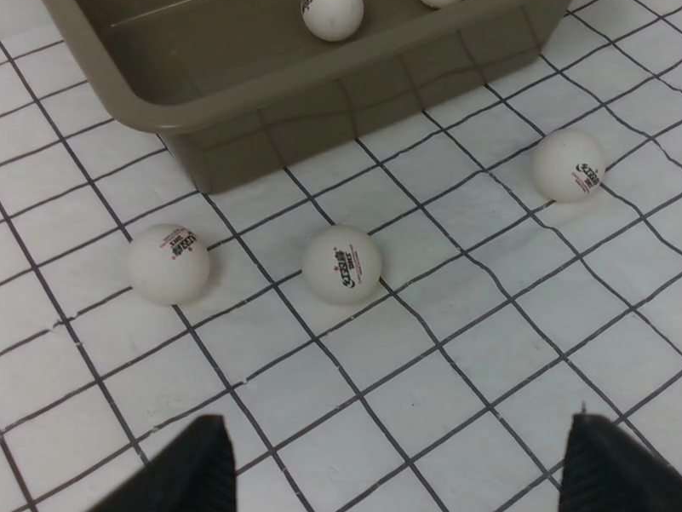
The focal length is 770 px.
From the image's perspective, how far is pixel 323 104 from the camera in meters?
0.406

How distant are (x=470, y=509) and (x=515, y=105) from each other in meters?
0.262

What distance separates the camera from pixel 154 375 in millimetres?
373

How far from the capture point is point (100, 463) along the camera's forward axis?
0.347m

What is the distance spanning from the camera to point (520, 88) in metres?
0.494

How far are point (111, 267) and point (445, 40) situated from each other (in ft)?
0.703

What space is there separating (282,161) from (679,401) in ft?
0.802

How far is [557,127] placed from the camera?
0.473 metres

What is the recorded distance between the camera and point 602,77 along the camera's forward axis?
50.1 centimetres

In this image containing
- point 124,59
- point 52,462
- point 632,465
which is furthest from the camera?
point 124,59

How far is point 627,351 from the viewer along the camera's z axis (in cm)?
37.8

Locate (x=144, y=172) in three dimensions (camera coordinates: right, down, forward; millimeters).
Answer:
(-113, -48, 451)

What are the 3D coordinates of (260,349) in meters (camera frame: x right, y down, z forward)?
(-0.039, 0.046, 0.381)

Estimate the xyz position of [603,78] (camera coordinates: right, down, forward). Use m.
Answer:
(0.172, -0.116, 0.500)

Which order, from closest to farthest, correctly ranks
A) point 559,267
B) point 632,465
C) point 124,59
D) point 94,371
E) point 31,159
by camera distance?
point 632,465, point 94,371, point 559,267, point 31,159, point 124,59

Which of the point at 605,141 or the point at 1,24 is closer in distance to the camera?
the point at 605,141

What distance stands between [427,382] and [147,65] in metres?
0.281

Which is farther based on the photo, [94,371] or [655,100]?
[655,100]

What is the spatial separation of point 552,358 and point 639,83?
0.728 feet

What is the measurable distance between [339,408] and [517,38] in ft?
0.817

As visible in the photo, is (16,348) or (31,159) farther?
(31,159)

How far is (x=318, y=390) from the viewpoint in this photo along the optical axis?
367mm

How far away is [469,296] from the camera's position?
398 millimetres
